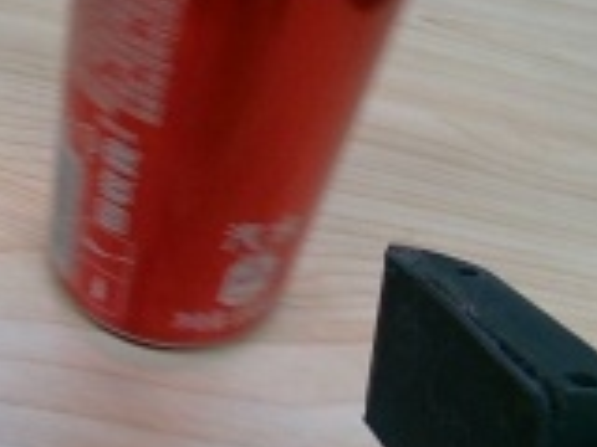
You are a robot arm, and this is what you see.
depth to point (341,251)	213mm
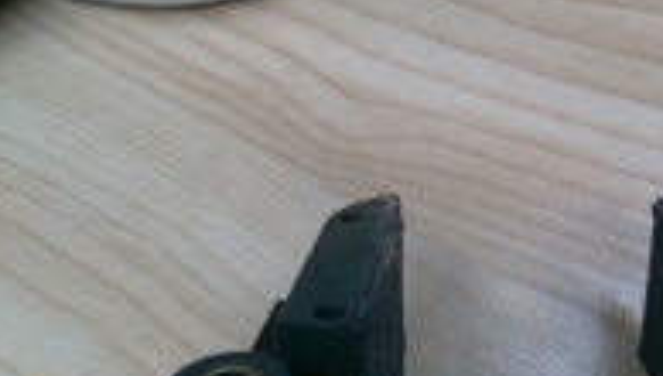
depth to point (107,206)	130mm
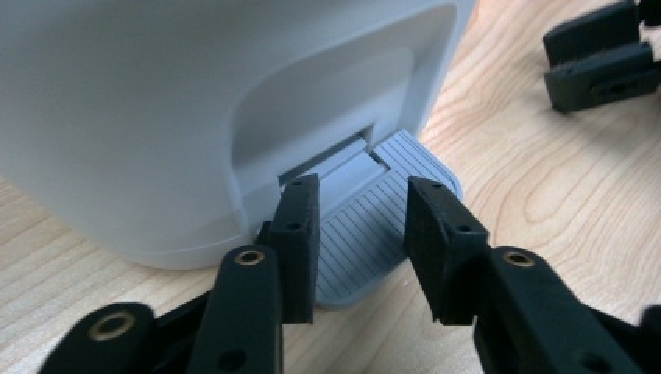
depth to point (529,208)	141mm
